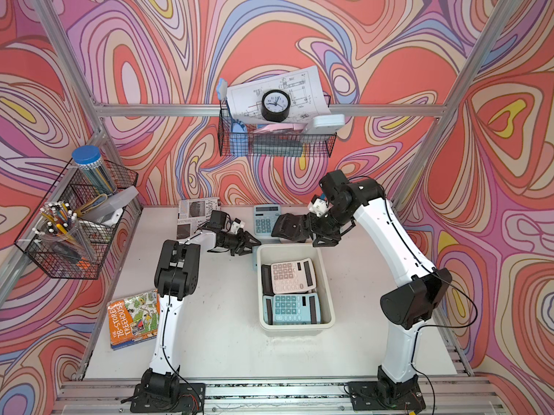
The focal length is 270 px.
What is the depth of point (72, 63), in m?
0.782
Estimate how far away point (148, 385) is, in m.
0.654
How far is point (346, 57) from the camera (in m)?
0.821
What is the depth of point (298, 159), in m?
1.100
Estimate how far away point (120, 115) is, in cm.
93.1
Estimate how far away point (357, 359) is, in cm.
82.6
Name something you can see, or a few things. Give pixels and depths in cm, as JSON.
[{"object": "black round clock", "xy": [276, 104], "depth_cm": 80.0}, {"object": "white paper drawing sheet", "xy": [297, 95], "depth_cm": 84.6}, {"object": "black wire back basket", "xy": [235, 140], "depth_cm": 80.9}, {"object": "black wire side basket", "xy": [70, 233], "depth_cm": 62.4}, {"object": "clear cup of pens", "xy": [58, 225], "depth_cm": 57.2}, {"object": "white device in basket", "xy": [324, 123], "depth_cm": 72.2}]
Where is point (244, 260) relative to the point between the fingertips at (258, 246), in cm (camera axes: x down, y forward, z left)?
5.2, -1.2, 5.4
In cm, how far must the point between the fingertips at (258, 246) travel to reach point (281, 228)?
11.7
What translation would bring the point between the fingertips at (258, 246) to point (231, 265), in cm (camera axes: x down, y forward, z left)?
6.8, -2.7, 10.2
